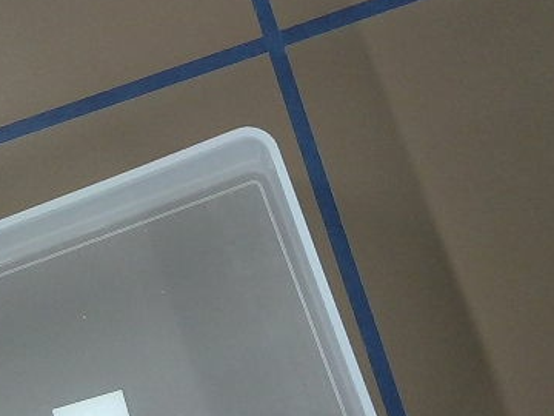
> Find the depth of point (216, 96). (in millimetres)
~431 millimetres
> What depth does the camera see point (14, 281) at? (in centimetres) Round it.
~43 centimetres
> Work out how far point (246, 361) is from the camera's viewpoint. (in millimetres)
~425 millimetres
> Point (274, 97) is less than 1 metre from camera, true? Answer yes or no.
Yes
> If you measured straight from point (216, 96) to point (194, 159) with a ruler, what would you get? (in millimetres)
~100 millimetres
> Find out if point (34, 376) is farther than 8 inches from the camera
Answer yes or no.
Yes
